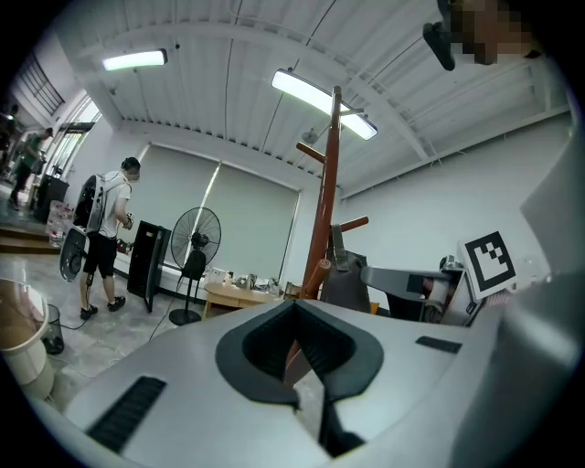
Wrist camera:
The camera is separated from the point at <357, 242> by 2.46 metres.
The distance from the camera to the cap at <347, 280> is 0.20 metres.
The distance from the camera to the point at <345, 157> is 2.09 metres.
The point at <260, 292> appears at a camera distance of 2.22 metres.
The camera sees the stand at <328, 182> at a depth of 0.28 metres.
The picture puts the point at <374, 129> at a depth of 1.12 metres.
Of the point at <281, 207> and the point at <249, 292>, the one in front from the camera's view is the point at <249, 292>.
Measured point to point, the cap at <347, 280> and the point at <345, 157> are 2.47 metres apart.
